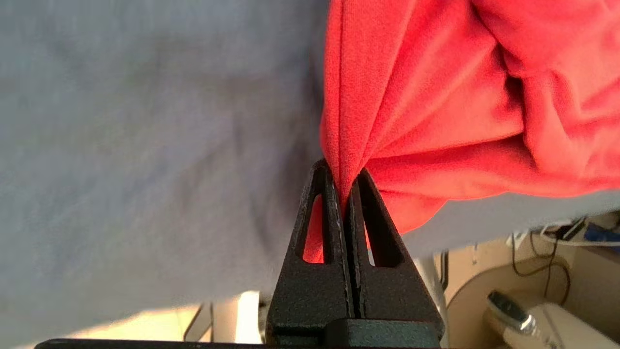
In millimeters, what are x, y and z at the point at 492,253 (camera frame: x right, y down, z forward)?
(611, 244, 1039)

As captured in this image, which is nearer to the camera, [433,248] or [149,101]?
[149,101]

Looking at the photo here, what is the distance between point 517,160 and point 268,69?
15.4 centimetres

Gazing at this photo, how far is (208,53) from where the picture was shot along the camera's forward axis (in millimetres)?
130

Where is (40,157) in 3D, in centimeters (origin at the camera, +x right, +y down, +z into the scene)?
(-10.3, -0.8, 12.2)

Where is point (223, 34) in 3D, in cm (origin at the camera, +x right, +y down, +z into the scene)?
(-3.5, -6.0, 13.0)

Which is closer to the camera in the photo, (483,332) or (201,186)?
(201,186)

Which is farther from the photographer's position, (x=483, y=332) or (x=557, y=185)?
(x=483, y=332)

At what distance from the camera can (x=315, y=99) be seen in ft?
0.489

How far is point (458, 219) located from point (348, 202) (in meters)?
0.162

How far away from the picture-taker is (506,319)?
411mm

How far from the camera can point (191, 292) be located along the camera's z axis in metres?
0.168

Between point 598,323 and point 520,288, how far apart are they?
10.16 inches

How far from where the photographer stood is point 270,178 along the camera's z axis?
157mm

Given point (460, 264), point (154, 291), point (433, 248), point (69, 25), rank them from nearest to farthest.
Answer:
point (69, 25) → point (154, 291) → point (433, 248) → point (460, 264)

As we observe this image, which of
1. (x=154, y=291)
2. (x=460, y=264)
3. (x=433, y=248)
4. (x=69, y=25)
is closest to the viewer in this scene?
(x=69, y=25)

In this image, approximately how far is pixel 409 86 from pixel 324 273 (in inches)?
3.62

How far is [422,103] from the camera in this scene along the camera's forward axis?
144mm

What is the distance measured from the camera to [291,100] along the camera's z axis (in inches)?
5.74

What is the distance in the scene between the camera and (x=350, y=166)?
0.108 meters

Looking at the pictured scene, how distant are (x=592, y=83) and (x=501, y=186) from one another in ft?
0.250

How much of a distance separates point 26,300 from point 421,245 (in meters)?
0.226

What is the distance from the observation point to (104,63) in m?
0.120
